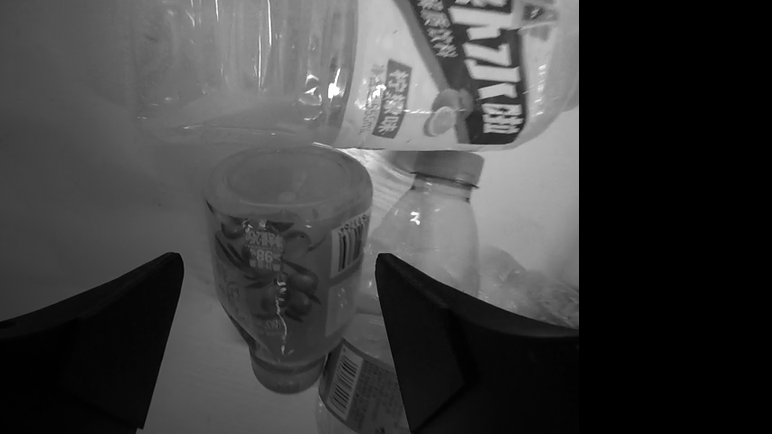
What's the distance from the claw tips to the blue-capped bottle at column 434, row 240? It's 0.104 m.
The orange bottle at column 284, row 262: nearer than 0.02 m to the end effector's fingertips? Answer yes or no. No.
